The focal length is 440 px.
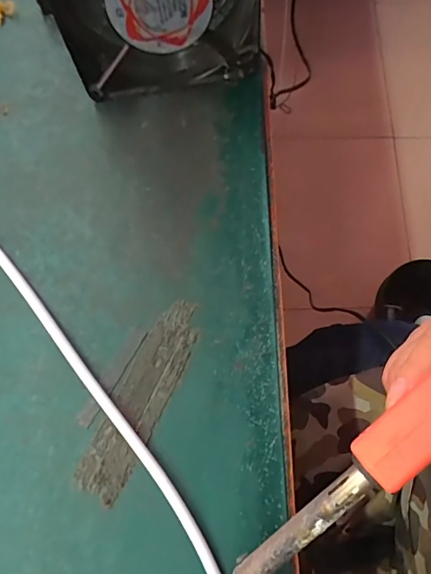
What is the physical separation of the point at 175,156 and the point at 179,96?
0.161 feet

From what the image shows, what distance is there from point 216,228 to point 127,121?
4.03 inches

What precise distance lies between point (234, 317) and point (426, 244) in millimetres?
1364

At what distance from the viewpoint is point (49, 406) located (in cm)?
25.8

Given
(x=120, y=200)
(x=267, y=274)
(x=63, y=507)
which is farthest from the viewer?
(x=120, y=200)

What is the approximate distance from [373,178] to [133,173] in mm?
1127

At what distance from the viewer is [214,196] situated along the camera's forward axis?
307 millimetres

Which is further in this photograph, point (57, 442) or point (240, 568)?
point (57, 442)

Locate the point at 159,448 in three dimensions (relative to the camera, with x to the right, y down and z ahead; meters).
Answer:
(-0.031, 0.092, 0.244)

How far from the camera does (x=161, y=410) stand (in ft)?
0.828

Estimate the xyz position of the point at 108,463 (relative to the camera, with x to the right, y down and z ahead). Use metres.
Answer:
(-0.059, 0.099, 0.243)

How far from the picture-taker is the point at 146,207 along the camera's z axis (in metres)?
0.305

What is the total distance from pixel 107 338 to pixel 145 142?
14.0cm

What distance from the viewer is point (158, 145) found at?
323 millimetres

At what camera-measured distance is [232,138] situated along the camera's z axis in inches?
12.64

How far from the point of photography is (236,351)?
0.859 feet

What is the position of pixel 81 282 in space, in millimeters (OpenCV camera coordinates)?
(-83, -1, 287)

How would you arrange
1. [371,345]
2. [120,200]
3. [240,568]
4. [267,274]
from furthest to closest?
[371,345] → [120,200] → [267,274] → [240,568]

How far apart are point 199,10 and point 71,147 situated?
0.391 feet

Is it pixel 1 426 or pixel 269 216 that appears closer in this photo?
pixel 1 426

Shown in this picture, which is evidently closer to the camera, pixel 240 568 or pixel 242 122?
pixel 240 568

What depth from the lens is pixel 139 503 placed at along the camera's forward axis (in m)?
0.234

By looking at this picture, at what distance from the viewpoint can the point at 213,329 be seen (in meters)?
0.269
